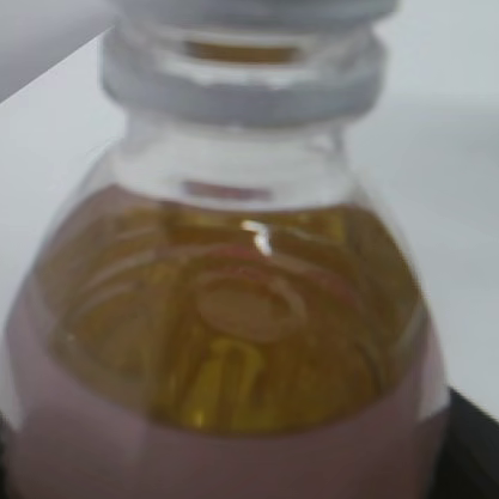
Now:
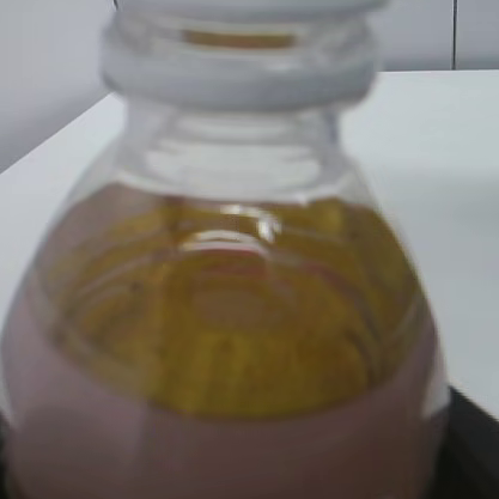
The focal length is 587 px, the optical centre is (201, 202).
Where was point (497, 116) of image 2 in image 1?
out of view
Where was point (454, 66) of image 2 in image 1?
out of view
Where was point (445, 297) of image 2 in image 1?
[484, 221]
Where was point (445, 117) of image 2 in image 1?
[494, 40]
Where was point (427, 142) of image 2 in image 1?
[473, 65]
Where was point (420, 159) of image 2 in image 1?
[464, 82]
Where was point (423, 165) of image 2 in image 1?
[467, 89]
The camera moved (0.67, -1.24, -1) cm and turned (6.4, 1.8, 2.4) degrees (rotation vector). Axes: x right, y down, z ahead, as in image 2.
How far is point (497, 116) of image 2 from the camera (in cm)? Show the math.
Match in image 1: out of view, so can't triangulate
Depth by eye ≈ 48.4 cm
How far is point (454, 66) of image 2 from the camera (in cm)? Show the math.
Match in image 1: out of view, so can't triangulate
Depth by eye ≈ 59.3 cm
